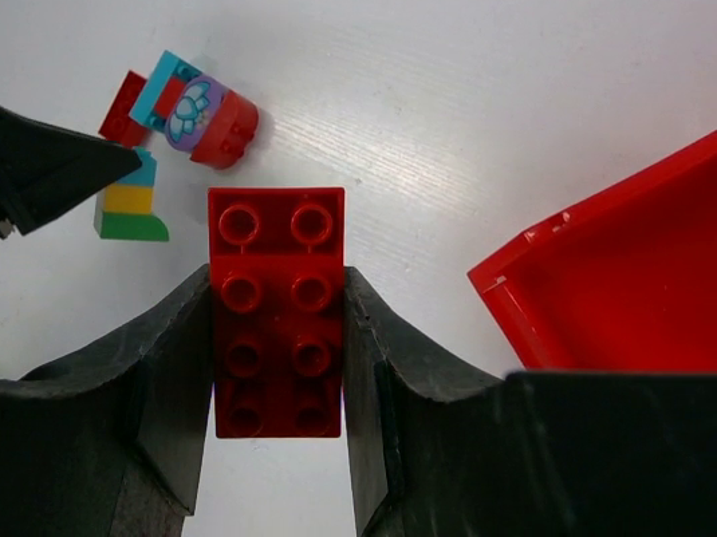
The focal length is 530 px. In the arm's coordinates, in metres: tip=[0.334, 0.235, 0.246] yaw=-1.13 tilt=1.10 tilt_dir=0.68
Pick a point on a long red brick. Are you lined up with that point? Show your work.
Long red brick: at (276, 296)
Going straight down, the gripper lands at: (279, 278)
Gap right in the image ≈ 0.010 m
Gap up in the image ≈ -0.006 m
Image right, in the arm's axes = (cos(yaw), sin(yaw)) = (cos(-1.13), sin(-1.13)) = (0.427, -0.904)
Image up, in the arm's axes = (-sin(yaw), cos(yaw)) = (0.904, 0.427)
Move = gap right · image right + gap up · image up = 0.010 · (0.427, -0.904) + (-0.006) · (0.904, 0.427) = (-0.001, -0.012) m
New position = tip + move = (0.334, 0.235) + (-0.001, -0.012) = (0.333, 0.223) m
Distance to move = √((-0.001)² + (-0.012)²) = 0.012 m
Lined up (within 0.02 m)? 0.012 < 0.02, so yes
